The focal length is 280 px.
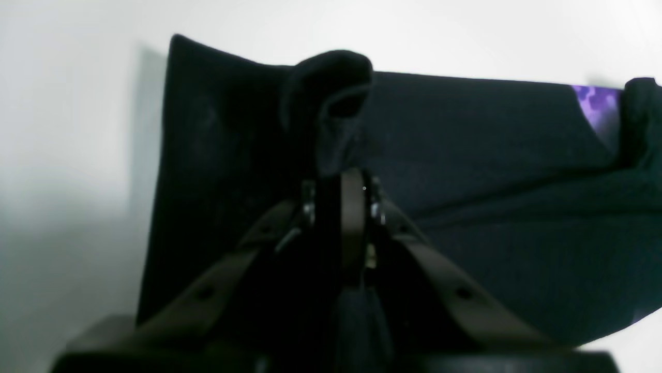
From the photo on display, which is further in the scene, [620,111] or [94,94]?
[620,111]

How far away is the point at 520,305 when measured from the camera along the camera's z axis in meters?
0.164

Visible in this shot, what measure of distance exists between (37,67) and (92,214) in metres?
0.082

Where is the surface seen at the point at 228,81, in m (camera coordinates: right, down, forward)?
(-0.056, -0.056, 0.146)

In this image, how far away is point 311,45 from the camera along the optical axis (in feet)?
0.583

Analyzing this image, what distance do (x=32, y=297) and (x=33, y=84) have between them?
0.105m

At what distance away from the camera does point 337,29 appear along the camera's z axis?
0.182 metres

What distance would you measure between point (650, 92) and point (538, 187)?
15.6cm

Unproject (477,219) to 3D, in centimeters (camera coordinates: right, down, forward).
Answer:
(8.4, 1.8, 16.8)

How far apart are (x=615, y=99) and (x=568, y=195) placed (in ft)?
0.384

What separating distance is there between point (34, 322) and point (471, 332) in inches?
7.40

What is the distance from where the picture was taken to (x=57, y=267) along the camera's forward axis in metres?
0.134

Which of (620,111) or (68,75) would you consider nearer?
(68,75)

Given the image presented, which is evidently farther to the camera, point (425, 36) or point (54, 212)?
point (425, 36)

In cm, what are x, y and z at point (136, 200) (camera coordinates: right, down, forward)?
(-10.2, 0.5, 14.3)

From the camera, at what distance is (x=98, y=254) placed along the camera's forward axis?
0.454 feet

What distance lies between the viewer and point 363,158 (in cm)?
15.8

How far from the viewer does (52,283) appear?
133 mm

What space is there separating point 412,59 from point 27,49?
218 millimetres

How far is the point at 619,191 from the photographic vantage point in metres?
0.186

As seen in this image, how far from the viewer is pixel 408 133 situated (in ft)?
0.546
